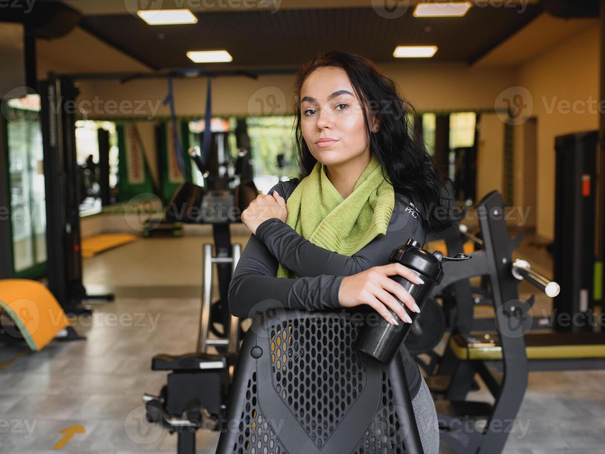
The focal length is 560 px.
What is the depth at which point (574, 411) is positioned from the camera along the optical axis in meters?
2.99

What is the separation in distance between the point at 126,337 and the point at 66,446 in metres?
1.75

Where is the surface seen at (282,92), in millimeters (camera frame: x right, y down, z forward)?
(-390, -2573, 10731)

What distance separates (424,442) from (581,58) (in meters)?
8.05

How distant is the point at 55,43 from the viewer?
25.9ft

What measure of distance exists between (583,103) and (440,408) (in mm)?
6659

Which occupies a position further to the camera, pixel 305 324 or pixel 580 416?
pixel 580 416

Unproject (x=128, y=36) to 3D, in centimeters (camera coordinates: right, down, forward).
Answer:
(-244, -267, 787)

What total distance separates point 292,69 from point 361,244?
275 cm

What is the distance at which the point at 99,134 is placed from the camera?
906cm

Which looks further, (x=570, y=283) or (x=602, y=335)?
(x=570, y=283)

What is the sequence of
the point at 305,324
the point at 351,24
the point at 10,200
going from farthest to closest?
1. the point at 351,24
2. the point at 10,200
3. the point at 305,324

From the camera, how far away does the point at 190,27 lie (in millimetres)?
7340

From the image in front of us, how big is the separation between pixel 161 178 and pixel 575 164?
365 inches

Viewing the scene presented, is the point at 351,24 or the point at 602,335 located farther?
the point at 351,24

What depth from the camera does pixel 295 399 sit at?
3.10 feet

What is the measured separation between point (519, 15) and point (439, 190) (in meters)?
7.06

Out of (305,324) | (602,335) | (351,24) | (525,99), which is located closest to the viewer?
(305,324)

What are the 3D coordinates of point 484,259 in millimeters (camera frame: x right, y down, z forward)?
(730, 129, 2257)

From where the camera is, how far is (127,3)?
6084 mm

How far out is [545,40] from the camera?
27.8 ft

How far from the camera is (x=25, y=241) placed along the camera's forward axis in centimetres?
667

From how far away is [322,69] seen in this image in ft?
3.57
